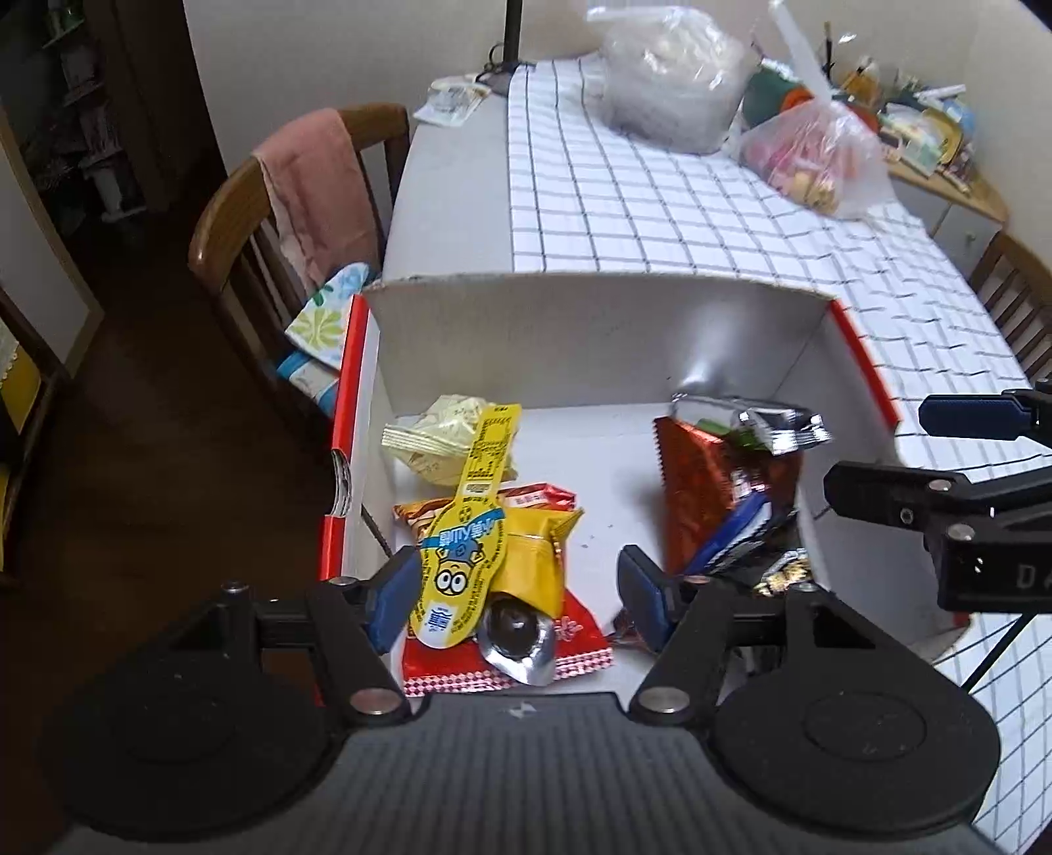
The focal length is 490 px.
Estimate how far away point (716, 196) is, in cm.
50.1
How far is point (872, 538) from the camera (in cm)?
22.3
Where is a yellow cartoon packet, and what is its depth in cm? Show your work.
Position in the image: (465, 544)
Edge pixels: (424, 643), (520, 407)
Apparent size = sqrt((520 - 424)^2 + (643 - 407)^2) = 255 px
Actual size: about 12.3 cm
Depth = focal length * actual size / apparent size = 490 * 12.3 / 255 = 23.6 cm
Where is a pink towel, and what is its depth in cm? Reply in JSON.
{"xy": [312, 173], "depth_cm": 55.3}
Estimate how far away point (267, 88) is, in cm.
70.2
